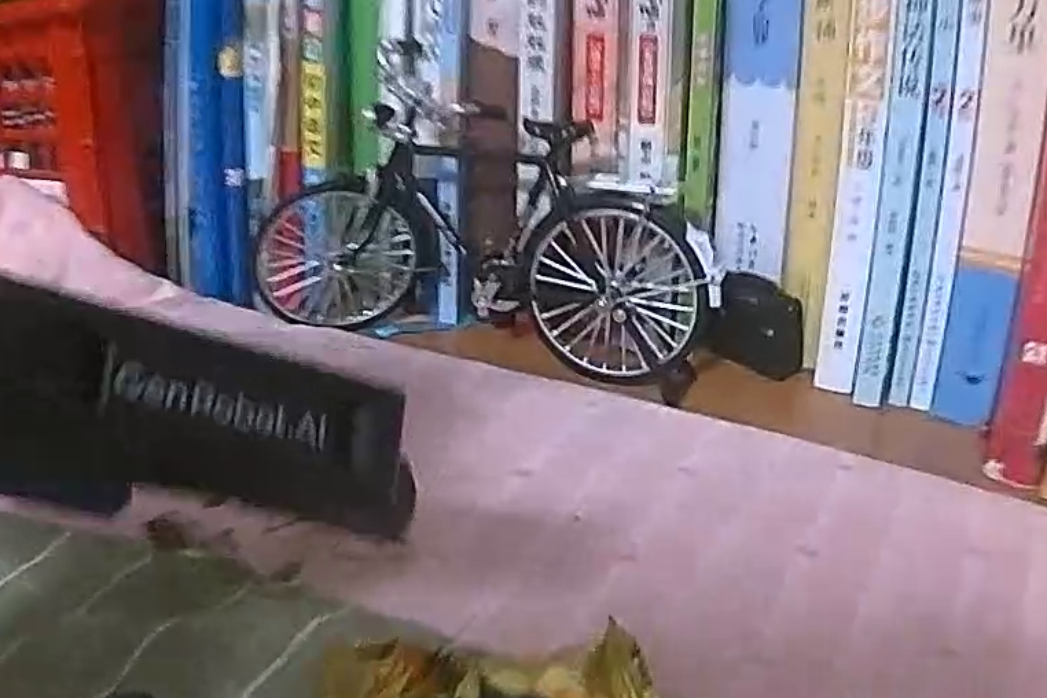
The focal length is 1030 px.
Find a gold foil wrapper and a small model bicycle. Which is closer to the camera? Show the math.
Gold foil wrapper: at (601, 694), depth ~ 20.1 cm
Small model bicycle: at (608, 272), depth ~ 35.3 cm
Compare the depths: 20.1 < 35.3
Answer: gold foil wrapper
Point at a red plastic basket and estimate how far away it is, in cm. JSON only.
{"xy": [43, 85], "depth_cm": 38.2}
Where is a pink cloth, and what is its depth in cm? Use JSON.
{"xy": [783, 576], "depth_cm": 25.8}
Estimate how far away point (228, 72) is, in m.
0.365
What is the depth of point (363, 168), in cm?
37.7
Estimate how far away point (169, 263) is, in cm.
42.5
